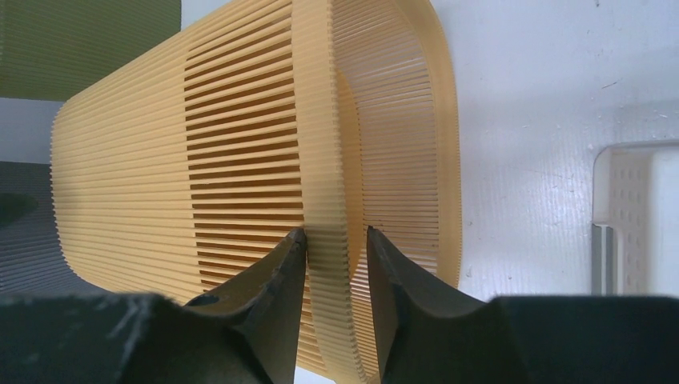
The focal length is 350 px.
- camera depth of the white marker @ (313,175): white marker not visible
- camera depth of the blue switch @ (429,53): not found
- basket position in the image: (160,160)
